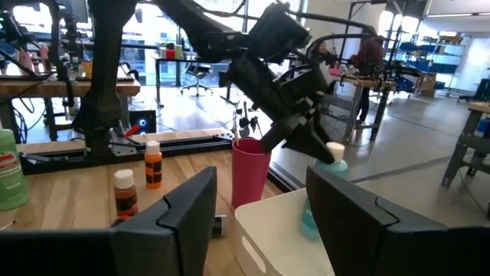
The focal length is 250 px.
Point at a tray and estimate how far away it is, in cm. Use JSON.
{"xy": [276, 252], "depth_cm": 39.6}
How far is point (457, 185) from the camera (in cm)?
246.2
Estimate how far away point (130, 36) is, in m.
3.998
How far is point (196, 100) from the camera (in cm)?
462.2
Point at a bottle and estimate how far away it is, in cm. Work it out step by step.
Pixel: (14, 195)
Edge pixels: (14, 137), (14, 208)
Apparent size = 208 - 137 = 71 px
True size ≈ 12.5 cm
Distance from the camera = focal length · true size / apparent size = 250 · 12.5 / 71 = 44.0 cm
